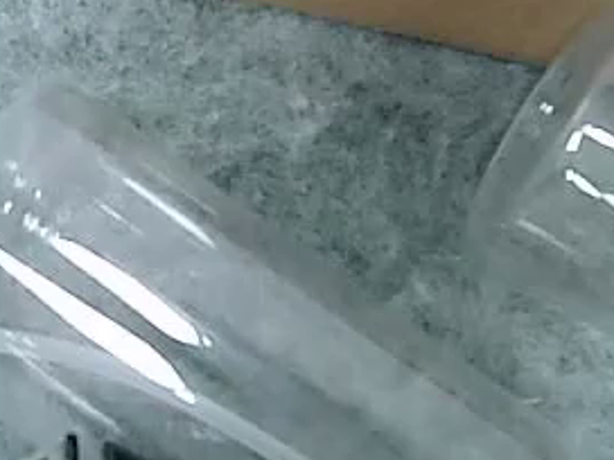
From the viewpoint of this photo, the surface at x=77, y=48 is 168mm away.
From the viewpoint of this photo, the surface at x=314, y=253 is 164mm away.
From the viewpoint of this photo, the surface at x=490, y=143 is 175mm away.
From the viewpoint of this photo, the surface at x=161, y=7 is 171mm away.
